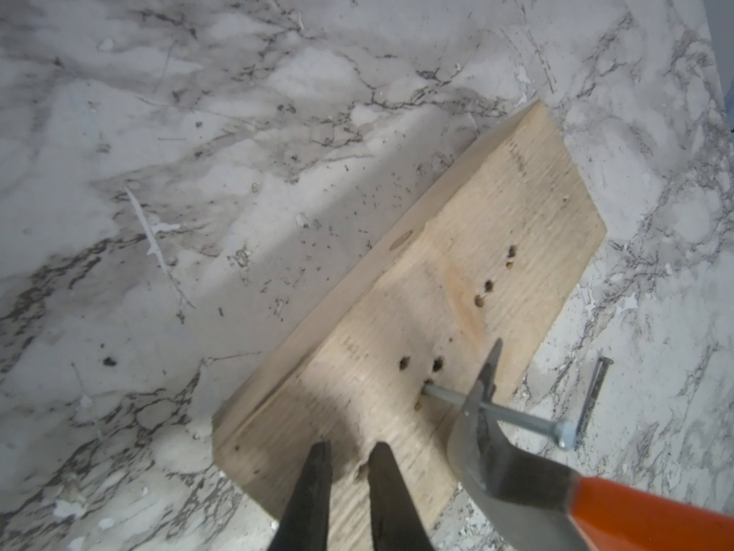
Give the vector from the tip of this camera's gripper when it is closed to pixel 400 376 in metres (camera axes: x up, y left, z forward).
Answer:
(0.021, -0.018, 0.006)

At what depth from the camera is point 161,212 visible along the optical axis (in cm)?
11.1

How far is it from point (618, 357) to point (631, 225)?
10.2 cm

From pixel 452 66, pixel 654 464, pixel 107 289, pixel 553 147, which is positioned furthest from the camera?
pixel 654 464

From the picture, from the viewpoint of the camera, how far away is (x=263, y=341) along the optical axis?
0.416 feet

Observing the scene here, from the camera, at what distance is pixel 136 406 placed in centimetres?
10.4

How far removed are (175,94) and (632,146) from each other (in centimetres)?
33.8

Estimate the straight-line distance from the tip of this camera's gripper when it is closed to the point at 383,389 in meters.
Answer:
0.022

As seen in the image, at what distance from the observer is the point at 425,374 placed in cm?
10.6

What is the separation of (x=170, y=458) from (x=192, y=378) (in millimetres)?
28

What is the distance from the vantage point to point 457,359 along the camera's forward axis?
0.373ft

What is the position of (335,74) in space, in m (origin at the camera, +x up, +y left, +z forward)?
(0.090, 0.016, 0.148)

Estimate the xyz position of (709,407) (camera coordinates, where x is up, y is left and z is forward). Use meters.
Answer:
(-0.122, -0.335, 0.328)

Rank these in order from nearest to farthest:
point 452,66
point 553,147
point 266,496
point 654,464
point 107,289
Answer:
point 266,496 → point 107,289 → point 553,147 → point 452,66 → point 654,464

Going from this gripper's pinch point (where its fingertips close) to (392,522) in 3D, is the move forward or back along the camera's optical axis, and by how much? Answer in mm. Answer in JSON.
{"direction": "back", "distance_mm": 30}

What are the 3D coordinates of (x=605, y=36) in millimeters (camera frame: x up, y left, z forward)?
(178, -188, 264)

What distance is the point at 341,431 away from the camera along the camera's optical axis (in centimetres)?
9.1

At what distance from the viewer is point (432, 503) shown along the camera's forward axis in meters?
0.105

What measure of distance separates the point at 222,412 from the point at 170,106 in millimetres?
110

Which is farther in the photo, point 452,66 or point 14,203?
point 452,66

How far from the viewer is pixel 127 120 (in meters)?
0.107

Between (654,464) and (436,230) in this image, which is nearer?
(436,230)

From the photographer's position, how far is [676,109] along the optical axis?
1.048 feet

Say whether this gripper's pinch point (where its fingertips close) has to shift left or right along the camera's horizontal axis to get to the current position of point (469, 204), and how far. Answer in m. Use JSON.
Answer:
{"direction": "right", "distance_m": 0.046}

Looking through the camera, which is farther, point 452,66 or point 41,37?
point 452,66

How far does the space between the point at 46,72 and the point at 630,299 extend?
371mm

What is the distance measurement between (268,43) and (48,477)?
0.566 feet
